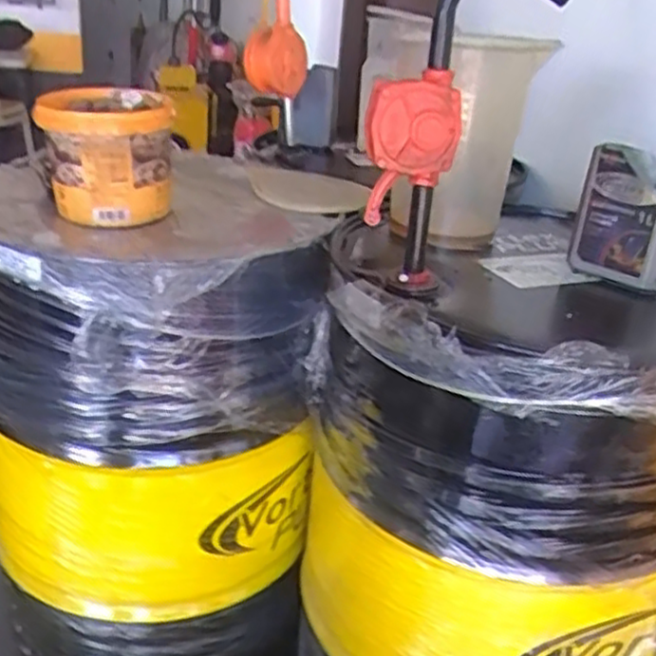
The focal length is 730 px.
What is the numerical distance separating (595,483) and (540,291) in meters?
0.23

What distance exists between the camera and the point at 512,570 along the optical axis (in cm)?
84.4

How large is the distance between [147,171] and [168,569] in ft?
1.87

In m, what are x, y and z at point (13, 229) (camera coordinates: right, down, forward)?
(-0.399, -0.125, 0.930)

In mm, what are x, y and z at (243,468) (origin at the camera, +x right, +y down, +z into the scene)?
(-122, 203, 1065)

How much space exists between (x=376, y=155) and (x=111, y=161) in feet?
1.21

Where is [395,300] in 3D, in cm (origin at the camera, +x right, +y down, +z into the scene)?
(7.5, -3.1, 81.0)

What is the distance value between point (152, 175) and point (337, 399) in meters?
0.40

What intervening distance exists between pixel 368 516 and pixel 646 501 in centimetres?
32.4

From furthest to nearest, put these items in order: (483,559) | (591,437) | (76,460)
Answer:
(76,460) → (483,559) → (591,437)

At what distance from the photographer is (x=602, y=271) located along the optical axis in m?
0.92

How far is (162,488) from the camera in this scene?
3.446 feet

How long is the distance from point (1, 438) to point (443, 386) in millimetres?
653

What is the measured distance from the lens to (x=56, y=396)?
969mm

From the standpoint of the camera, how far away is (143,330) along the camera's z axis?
36.02 inches

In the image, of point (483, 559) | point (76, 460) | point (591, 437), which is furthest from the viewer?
point (76, 460)

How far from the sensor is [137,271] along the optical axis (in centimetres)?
87.6

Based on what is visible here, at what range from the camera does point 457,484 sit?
0.83 meters

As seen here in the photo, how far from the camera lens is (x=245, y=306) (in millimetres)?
976

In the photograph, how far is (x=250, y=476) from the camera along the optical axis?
3.534ft

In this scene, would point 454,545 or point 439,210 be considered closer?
point 454,545

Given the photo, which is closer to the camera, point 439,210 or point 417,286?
point 417,286
